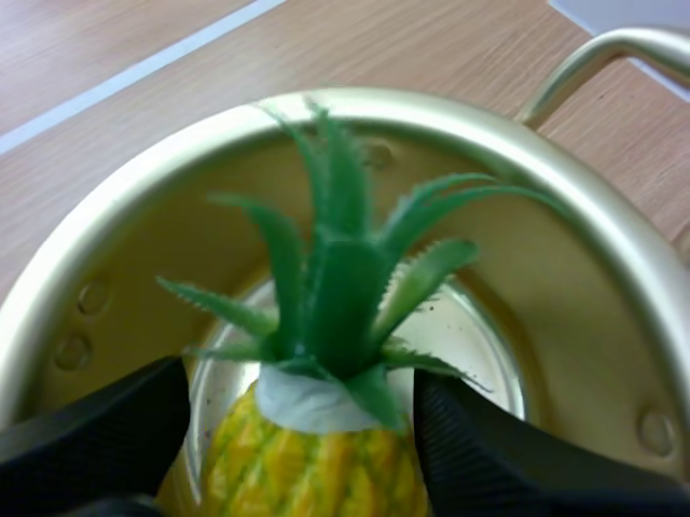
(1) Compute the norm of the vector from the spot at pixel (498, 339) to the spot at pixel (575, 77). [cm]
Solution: ~8.7 centimetres
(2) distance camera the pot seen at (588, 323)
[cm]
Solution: ~10.9 centimetres
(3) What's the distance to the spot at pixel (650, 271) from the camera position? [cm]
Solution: ~9.2 centimetres
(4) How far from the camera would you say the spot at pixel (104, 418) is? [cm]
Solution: ~7.9 centimetres
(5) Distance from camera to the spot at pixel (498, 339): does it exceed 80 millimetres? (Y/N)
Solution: Y
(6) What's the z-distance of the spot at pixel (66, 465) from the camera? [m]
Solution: ~0.069 metres
